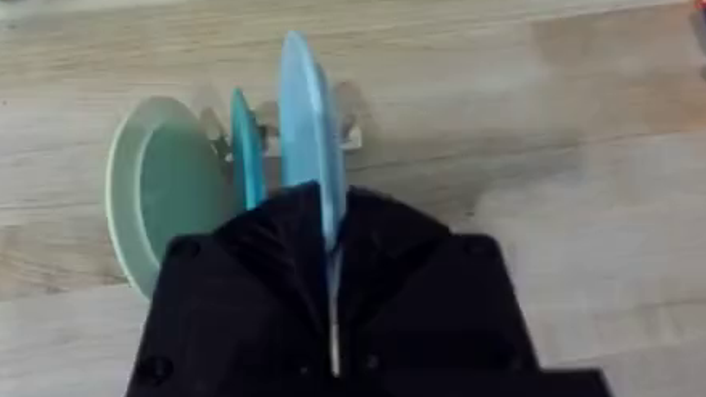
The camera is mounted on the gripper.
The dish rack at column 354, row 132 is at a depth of 37.4 cm.
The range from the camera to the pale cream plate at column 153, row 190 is 27.8 cm.
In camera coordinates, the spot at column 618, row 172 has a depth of 40.7 cm.
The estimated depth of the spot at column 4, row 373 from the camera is 35.6 cm.
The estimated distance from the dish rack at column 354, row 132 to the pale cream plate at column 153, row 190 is 14.1 cm.
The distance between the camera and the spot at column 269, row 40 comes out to 39.0 cm.
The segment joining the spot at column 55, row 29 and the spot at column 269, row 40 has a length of 14.2 cm.
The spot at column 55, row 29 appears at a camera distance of 37.6 cm.
